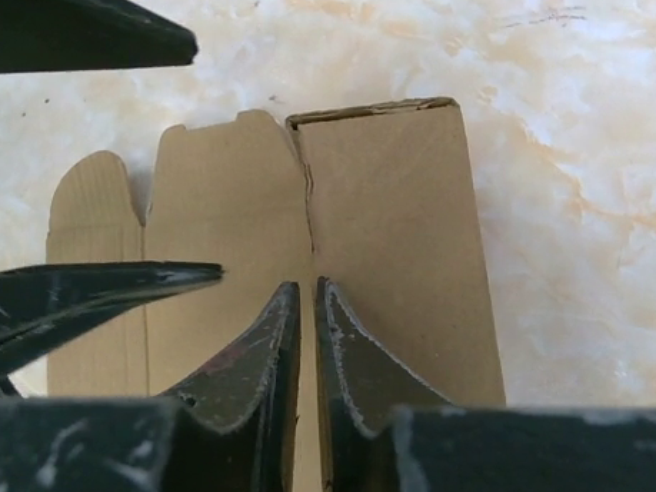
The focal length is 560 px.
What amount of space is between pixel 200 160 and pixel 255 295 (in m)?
0.073

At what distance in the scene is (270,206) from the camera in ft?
0.874

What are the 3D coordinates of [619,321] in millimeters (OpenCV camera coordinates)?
(119, 31, 230)

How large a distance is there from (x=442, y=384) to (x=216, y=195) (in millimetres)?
159

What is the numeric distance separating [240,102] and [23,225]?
13.6cm

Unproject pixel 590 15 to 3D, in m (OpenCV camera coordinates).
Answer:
(0.119, -0.105, 0.248)

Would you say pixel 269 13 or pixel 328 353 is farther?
pixel 269 13

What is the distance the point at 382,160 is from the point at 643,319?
14.1cm

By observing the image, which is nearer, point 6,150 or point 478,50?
point 478,50

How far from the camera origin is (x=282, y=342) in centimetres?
10.3

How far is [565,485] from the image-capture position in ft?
0.105

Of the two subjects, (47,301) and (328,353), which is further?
(47,301)

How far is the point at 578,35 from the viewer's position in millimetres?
248

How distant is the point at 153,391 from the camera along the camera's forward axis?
26.5 centimetres

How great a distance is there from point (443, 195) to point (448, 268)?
0.068ft

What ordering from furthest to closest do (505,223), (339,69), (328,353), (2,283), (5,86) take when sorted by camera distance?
(5,86)
(339,69)
(505,223)
(2,283)
(328,353)

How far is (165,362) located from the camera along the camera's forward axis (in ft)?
0.875

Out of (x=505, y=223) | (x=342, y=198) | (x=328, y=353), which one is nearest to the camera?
(x=328, y=353)

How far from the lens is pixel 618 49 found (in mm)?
244

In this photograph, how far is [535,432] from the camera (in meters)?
0.034

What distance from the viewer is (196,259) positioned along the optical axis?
271mm

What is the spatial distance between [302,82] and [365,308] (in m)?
0.154

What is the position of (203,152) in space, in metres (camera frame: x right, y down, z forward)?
(-0.062, -0.047, 0.275)
